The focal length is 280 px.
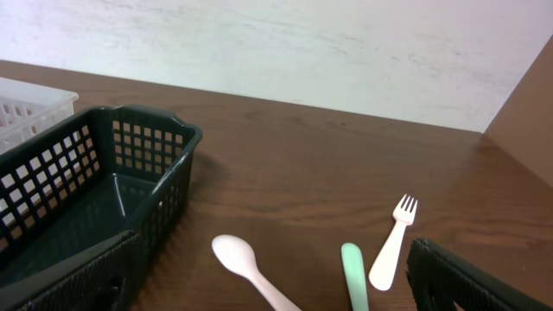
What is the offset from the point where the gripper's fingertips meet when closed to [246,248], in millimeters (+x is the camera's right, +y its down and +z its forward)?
(-27, 60, 186)

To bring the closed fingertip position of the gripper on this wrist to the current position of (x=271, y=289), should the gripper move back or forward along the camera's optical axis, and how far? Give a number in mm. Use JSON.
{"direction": "forward", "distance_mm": 157}

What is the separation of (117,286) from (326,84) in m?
0.547

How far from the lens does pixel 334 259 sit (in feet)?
0.954

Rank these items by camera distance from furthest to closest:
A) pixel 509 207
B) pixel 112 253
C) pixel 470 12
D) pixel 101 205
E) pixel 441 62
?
1. pixel 441 62
2. pixel 470 12
3. pixel 509 207
4. pixel 101 205
5. pixel 112 253

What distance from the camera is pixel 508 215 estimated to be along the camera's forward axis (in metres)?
0.403

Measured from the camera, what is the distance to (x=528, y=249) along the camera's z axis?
350 millimetres

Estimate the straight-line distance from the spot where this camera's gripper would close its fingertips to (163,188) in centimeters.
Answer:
15.8

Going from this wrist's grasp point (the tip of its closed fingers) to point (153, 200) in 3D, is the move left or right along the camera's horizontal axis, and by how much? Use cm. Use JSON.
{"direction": "left", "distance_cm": 9.1}

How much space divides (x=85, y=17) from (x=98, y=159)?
0.351 metres

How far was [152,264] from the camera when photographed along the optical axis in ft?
0.834

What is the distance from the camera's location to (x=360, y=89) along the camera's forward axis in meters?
0.581

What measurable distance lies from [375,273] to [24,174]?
0.335m

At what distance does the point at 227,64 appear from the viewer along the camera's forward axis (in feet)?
1.809

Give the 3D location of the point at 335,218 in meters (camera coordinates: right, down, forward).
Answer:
(0.075, 0.079, 0.341)

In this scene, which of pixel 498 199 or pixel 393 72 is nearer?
pixel 498 199

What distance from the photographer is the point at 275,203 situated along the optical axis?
1.137ft

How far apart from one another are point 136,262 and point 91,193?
0.264 meters

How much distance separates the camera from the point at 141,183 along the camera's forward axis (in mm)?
333

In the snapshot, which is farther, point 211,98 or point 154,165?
point 211,98

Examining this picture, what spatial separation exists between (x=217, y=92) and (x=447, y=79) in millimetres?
474

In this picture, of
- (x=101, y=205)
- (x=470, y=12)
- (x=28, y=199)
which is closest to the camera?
(x=28, y=199)

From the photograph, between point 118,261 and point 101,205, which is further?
point 101,205

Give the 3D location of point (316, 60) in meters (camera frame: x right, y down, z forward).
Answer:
(0.083, -0.182, 0.545)

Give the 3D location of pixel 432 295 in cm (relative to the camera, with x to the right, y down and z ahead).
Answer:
(4.7, 4.2, 8.3)

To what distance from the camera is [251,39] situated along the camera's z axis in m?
0.523

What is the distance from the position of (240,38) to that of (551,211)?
0.584m
